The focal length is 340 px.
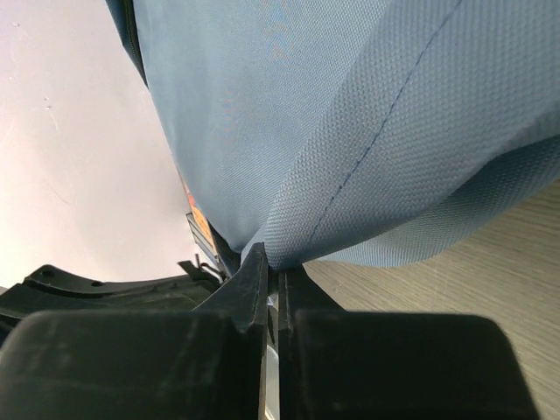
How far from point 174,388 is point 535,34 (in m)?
0.084

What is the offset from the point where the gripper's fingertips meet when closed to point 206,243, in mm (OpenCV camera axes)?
(-146, 50, 535)

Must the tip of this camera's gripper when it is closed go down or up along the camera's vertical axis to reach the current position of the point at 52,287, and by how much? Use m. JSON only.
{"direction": "down", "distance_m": 0.031}

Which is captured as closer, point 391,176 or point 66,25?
point 391,176

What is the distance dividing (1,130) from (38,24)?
18.7cm

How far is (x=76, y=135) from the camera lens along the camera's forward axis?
0.626 metres

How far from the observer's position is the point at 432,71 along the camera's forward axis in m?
0.075

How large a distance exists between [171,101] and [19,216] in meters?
0.540

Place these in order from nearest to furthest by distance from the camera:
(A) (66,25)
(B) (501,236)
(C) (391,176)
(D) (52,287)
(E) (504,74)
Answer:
(E) (504,74) < (C) (391,176) < (B) (501,236) < (D) (52,287) < (A) (66,25)

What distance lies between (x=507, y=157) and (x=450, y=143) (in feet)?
0.095

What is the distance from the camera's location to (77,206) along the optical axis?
660 millimetres

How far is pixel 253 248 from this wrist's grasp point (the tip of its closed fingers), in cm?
1.6

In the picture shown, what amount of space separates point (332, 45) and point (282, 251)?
0.096 metres

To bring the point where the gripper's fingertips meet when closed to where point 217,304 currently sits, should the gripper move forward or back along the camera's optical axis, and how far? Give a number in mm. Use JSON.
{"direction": "back", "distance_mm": 68}

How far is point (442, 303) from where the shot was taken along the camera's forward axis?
0.539 feet

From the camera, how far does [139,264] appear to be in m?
0.751

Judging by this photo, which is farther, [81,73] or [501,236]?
[81,73]

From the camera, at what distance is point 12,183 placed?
1.971 feet

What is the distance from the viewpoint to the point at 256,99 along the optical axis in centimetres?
19.3

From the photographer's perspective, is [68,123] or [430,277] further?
[68,123]

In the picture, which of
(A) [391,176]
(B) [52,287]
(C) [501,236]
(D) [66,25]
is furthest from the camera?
(D) [66,25]

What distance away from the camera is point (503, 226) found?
0.399 ft

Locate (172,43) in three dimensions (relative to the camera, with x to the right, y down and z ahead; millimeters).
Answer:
(-76, -117, 239)

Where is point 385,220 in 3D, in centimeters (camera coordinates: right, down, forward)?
(3.0, 0.3, 9.8)

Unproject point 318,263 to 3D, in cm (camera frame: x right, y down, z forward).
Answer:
(2.9, 4.3, 27.1)

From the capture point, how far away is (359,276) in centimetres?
22.4
